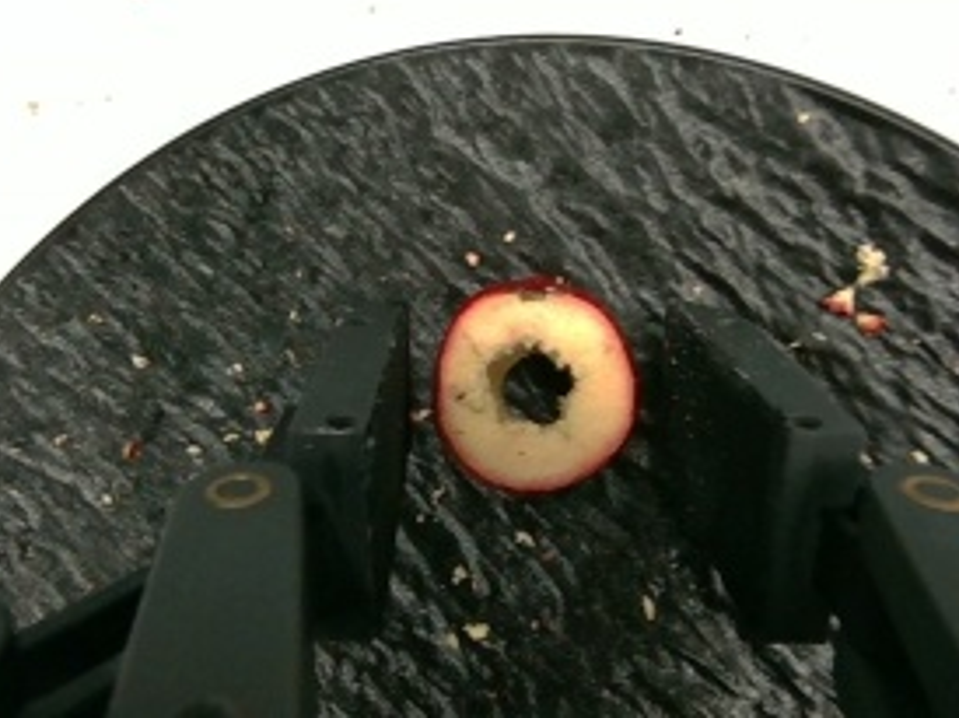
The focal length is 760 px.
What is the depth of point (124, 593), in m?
0.063
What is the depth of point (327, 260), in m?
0.120
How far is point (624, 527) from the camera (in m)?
0.113
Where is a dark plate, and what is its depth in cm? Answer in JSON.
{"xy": [691, 180], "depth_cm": 11.3}
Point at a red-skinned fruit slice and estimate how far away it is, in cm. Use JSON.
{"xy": [537, 376], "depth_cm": 10.3}
